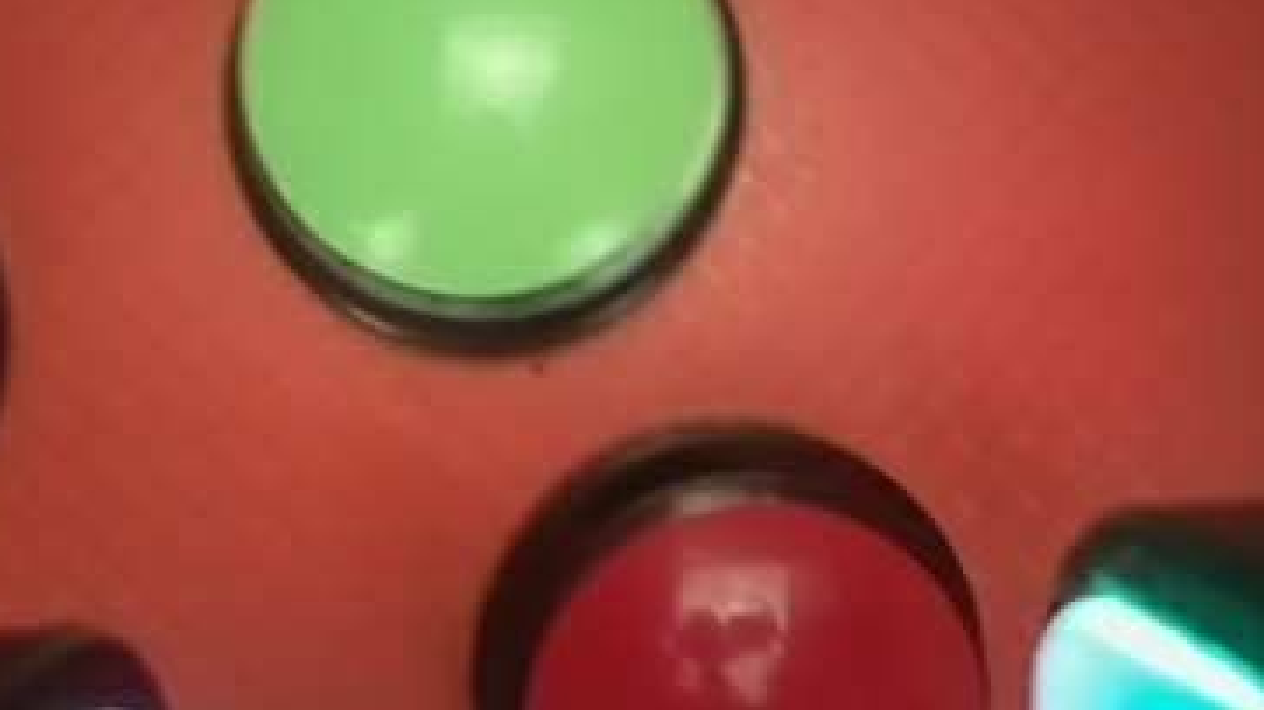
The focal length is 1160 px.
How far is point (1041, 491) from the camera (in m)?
0.208
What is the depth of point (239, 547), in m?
0.197
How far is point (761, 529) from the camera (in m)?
0.172
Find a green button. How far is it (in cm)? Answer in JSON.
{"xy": [484, 36], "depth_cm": 16.8}
